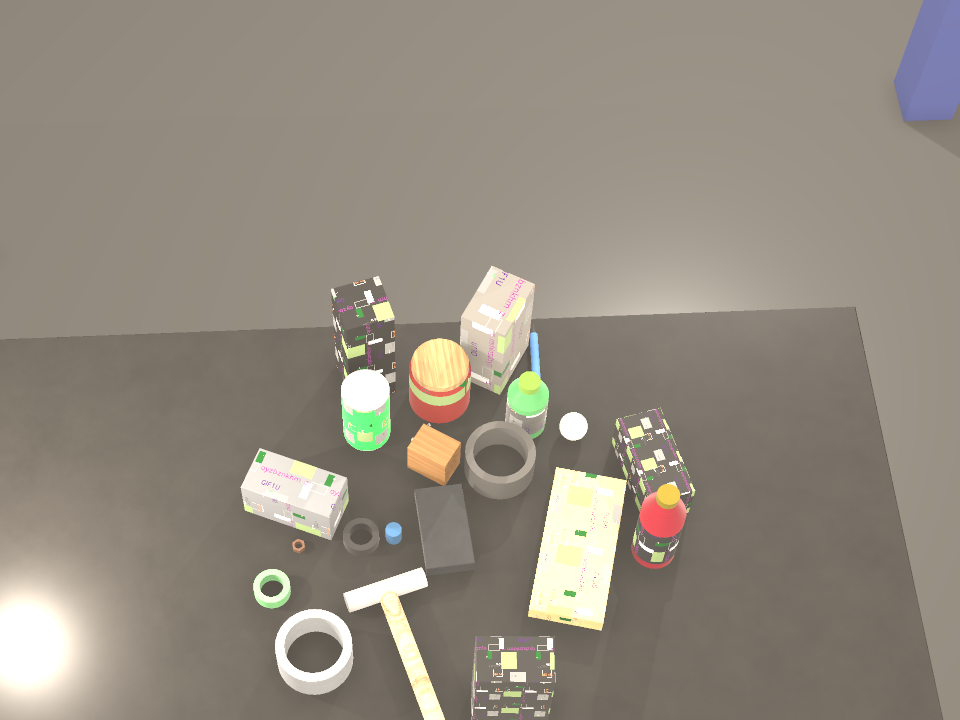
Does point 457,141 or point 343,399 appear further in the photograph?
point 457,141

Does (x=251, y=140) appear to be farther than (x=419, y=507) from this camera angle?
Yes

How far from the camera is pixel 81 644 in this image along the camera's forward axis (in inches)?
89.03

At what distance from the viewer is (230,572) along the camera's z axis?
91.39 inches

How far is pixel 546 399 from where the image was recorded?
2.380 metres

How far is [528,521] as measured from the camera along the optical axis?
2376 millimetres

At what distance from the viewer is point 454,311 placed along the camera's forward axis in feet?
11.973

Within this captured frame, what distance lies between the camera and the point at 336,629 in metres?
2.244

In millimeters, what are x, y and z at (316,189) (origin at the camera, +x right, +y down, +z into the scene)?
(-361, -376, 3802)

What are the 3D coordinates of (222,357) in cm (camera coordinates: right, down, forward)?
(-37.3, -0.4, 249.5)

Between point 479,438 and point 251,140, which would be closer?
point 479,438

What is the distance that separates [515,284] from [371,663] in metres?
0.551

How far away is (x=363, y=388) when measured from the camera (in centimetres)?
233.5

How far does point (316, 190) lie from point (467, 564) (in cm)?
165.6

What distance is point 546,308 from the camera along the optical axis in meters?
3.661

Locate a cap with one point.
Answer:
(393,533)

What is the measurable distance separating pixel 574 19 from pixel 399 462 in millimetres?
1950

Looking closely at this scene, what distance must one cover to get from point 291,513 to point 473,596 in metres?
0.269
